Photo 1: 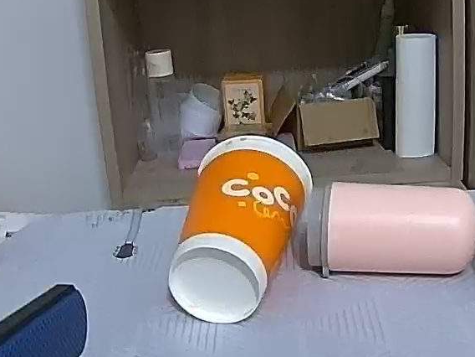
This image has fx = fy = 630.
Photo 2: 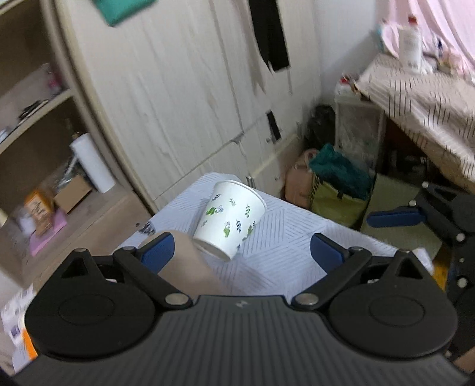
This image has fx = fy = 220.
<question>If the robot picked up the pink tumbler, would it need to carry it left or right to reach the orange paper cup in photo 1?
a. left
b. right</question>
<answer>a.</answer>
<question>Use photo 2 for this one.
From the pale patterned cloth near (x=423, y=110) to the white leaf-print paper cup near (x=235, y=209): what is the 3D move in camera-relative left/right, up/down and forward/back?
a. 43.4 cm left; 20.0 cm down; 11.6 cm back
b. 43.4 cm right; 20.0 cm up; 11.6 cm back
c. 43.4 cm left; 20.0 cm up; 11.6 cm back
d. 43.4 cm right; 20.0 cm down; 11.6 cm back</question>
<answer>a.</answer>
